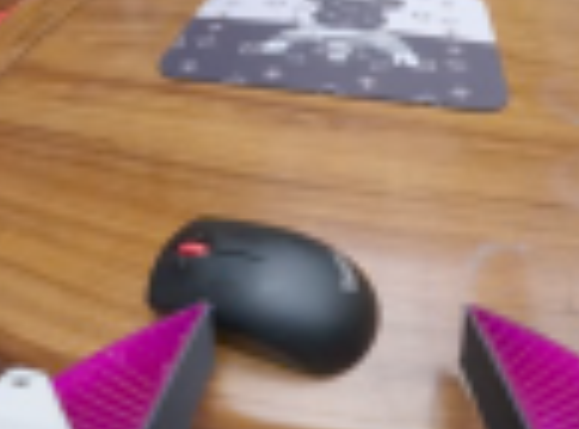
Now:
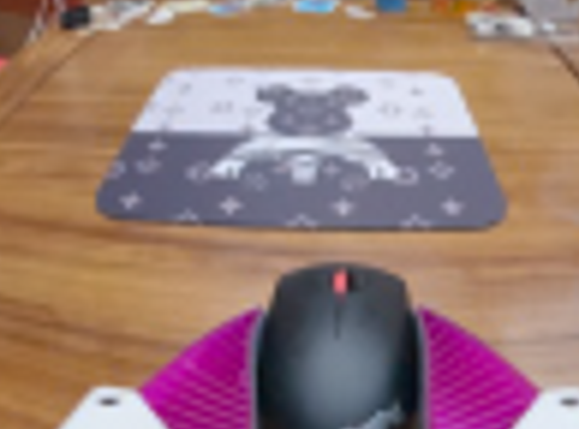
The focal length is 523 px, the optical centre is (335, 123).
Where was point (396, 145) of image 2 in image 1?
[421, 42]
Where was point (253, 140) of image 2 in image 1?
[299, 28]
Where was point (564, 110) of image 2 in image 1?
out of view
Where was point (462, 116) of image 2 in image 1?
[484, 26]
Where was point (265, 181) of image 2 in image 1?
[304, 59]
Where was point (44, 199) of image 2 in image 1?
[113, 64]
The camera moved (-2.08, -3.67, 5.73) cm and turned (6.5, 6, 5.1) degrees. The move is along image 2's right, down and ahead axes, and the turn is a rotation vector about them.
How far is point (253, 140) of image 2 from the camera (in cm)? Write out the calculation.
In image 1: (299, 28)
Lens distortion: small
Without the rotation = (299, 28) rotated by (-6.5, -6, -5.1) degrees = (239, 93)
Parallax in y = 93 − 140 = -47 px
Pixels from centre = 93 − 123 = -30 px
Depth = (focal length × move down − pixels from centre × move ahead) / parallax = (523 × (-3.67) − (-30) × 5.73) / (-47) = (-1919.41 − (-171.9)) / (-47) = -1747.51 / (-47) = 37.2 cm
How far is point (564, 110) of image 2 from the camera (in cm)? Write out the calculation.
In image 1: out of view, so can't triangulate
Depth ≈ 41.7 cm
